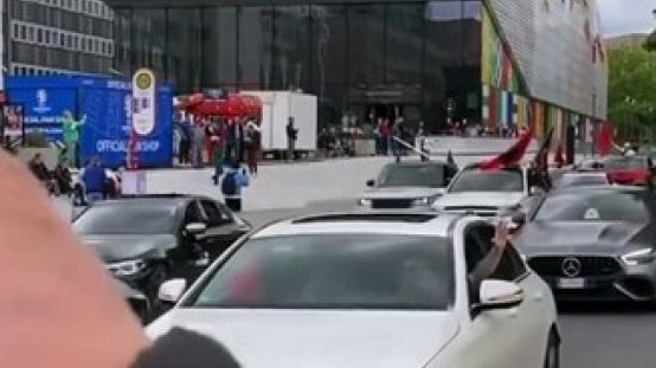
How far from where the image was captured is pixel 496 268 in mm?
8491

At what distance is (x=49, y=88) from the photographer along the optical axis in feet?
128

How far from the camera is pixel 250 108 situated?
4646 centimetres

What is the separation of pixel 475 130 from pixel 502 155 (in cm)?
3083

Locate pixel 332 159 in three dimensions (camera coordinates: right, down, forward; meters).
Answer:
(0.15, -0.88, 50.70)

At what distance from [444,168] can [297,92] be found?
25101mm

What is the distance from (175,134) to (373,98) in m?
21.9

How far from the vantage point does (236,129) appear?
41.4 meters

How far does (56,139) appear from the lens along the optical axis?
38675 mm

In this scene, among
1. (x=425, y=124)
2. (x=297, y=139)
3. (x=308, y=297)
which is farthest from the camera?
(x=425, y=124)

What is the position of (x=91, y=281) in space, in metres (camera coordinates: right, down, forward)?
(-0.19, 0.08, 1.15)

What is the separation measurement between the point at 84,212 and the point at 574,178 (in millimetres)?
13911

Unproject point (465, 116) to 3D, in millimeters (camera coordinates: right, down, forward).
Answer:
(6044, -2957, 63003)

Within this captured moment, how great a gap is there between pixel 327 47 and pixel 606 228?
49.2 metres

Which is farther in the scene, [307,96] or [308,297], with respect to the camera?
[307,96]

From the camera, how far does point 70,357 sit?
107cm

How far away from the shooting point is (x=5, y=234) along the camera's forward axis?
3.62 feet

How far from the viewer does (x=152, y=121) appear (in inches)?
1247

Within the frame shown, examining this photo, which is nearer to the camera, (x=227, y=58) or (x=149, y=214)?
(x=149, y=214)

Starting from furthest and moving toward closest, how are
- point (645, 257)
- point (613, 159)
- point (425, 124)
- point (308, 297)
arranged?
point (425, 124), point (613, 159), point (645, 257), point (308, 297)

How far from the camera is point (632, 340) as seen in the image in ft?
44.5

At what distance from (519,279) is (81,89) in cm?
3086

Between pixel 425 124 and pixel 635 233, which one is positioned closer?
pixel 635 233
